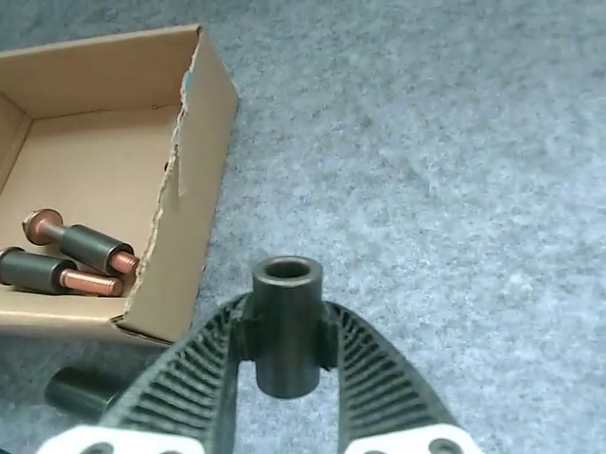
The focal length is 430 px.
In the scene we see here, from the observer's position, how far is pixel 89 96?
0.267 meters

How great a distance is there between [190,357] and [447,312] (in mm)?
116

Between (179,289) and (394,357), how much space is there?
122mm

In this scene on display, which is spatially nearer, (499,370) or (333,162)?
(499,370)

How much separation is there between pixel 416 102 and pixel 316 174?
66mm

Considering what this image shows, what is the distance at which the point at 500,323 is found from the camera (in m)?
0.170

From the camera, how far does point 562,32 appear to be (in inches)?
8.82

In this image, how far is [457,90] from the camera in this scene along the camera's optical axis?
0.224 metres

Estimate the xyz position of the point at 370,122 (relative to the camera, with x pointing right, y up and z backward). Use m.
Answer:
(0.031, 0.056, -0.228)

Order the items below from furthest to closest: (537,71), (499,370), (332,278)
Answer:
(537,71), (332,278), (499,370)

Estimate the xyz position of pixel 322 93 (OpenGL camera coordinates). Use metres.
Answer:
(0.005, 0.077, -0.246)

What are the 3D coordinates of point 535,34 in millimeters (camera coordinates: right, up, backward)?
(118, 103, -228)

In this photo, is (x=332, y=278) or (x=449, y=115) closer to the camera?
(x=332, y=278)

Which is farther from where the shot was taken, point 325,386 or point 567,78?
point 567,78

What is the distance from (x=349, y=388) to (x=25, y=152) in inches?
11.24

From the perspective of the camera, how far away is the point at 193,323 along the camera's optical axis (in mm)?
203

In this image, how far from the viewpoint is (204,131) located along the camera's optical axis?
21.3 cm

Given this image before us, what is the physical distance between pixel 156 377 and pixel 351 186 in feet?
0.476

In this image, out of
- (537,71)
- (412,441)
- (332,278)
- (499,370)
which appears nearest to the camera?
(412,441)

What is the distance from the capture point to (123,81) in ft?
0.828

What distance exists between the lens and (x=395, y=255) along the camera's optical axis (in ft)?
0.631

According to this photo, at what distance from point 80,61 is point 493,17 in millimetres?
234

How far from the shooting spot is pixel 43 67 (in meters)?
0.248
